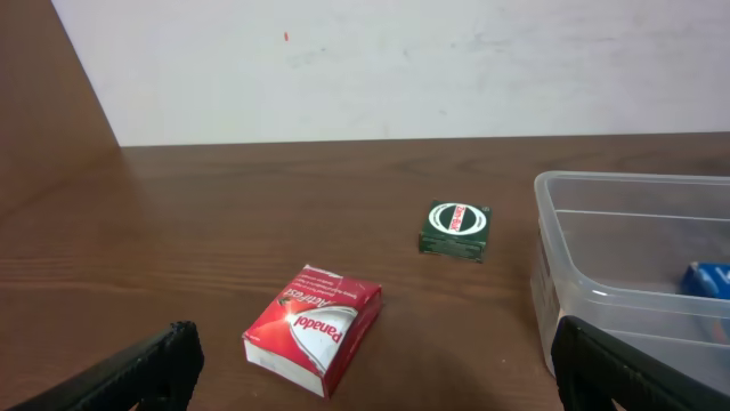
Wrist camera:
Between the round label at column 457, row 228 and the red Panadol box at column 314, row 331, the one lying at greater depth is the round label.
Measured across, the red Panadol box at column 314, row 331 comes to seven centimetres.
